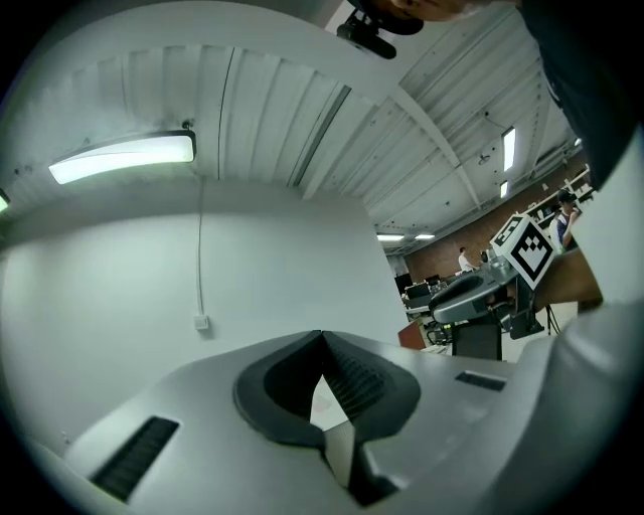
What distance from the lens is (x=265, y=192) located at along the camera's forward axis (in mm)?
1364

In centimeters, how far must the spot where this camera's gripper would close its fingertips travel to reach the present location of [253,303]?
100.9

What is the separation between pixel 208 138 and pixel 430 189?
10.485 feet

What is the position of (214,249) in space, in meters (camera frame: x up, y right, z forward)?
(0.056, -0.770, 0.957)

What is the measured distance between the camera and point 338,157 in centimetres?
140.4

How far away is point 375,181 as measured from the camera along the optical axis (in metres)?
1.889

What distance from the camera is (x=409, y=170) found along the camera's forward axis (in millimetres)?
1780

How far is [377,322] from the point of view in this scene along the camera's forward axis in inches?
55.27

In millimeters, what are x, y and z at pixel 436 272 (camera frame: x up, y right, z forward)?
(-521, 4102, 4728)

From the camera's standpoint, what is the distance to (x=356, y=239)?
171.7 cm

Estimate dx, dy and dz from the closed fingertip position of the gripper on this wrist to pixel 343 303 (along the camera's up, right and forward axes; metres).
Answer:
(-0.351, 0.180, 1.194)

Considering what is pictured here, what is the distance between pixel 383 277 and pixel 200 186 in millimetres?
2085

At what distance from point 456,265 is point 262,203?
19.383 ft

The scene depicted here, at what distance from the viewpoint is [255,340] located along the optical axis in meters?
0.871

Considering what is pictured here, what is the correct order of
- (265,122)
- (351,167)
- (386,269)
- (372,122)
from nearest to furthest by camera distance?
(265,122) → (372,122) → (351,167) → (386,269)

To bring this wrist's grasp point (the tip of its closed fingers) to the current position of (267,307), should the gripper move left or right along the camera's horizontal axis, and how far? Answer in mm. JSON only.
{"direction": "left", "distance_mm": 392}

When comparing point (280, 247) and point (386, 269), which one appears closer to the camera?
point (280, 247)

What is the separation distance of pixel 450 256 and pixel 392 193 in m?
4.031

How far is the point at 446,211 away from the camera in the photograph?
338.6cm

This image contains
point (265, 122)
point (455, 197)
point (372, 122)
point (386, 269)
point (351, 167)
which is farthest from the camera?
point (455, 197)

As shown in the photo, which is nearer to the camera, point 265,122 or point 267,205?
point 265,122

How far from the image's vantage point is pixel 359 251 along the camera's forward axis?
5.443 ft

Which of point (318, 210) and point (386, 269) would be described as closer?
point (318, 210)

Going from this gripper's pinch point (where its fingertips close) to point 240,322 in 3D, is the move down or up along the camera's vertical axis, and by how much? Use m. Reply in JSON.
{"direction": "down", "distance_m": 0.368}

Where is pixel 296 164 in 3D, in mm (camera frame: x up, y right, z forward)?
(930, -259, 1363)

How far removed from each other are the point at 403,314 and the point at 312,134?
2.107m

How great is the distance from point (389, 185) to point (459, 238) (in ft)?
13.800
